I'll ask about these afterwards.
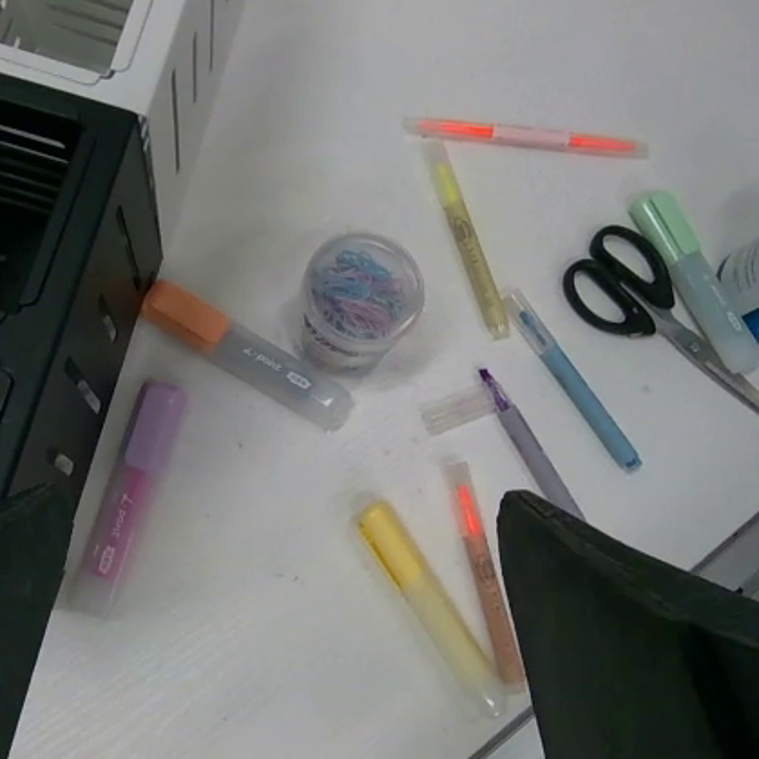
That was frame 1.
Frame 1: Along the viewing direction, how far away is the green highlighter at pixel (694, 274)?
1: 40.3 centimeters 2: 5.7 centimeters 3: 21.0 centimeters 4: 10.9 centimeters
1
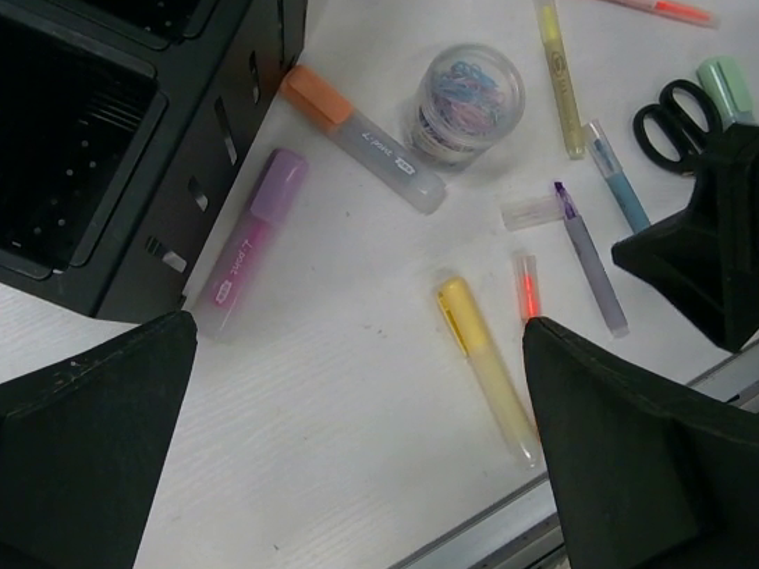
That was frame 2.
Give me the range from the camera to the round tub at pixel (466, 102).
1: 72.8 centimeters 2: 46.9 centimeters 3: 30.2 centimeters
3
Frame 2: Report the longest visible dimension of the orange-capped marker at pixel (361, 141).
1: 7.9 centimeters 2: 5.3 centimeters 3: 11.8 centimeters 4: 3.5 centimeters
3
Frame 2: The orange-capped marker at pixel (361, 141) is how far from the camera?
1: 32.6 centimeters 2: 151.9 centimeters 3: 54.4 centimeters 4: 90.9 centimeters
1
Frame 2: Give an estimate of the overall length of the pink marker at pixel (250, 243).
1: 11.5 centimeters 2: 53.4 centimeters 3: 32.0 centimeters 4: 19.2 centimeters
1
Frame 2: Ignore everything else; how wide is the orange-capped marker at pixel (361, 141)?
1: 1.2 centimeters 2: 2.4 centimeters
2
